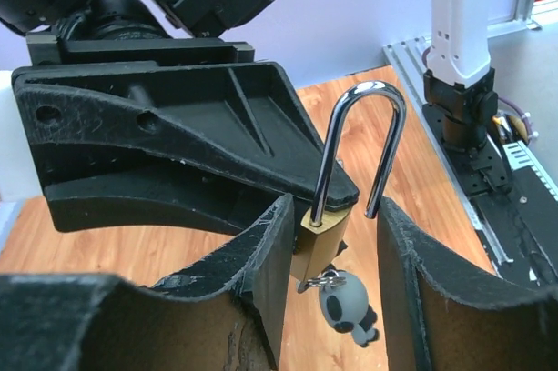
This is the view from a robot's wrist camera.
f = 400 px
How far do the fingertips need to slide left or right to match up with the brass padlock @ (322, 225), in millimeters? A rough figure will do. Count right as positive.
-5

